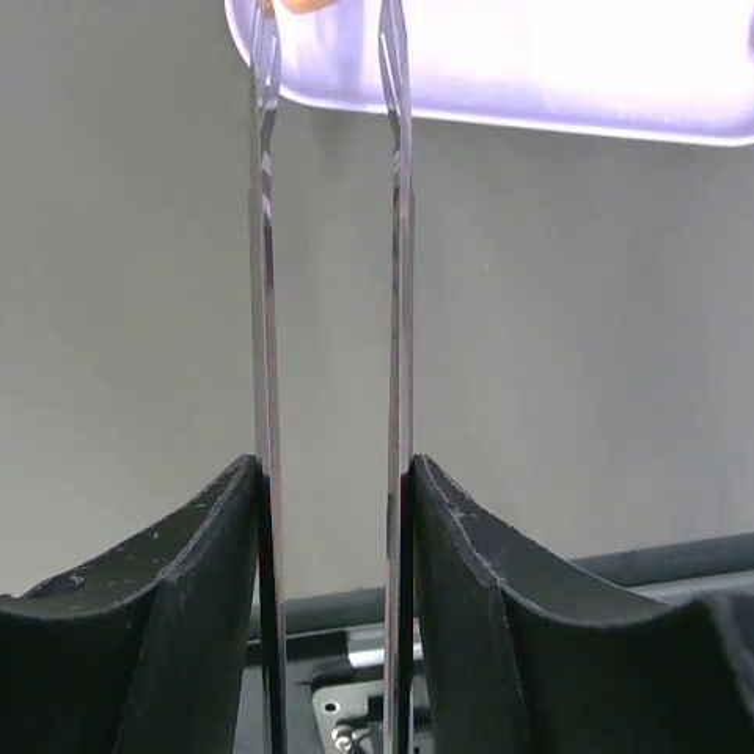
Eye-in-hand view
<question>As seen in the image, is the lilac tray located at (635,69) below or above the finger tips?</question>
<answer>Above.</answer>
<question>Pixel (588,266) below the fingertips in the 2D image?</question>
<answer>No.</answer>
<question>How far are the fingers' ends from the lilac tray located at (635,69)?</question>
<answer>0.195m.</answer>
